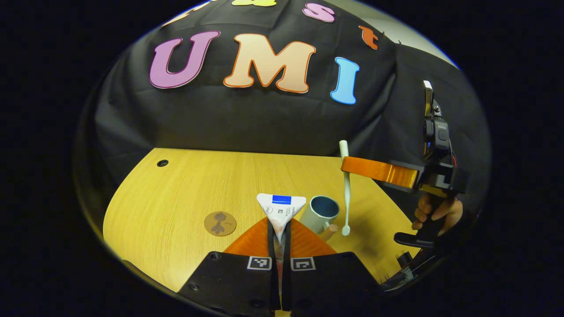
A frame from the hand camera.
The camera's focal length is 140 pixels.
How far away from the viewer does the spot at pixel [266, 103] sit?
21.5 in

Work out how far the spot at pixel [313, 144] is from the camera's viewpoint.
29.9 in

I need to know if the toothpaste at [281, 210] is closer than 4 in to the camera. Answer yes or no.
no

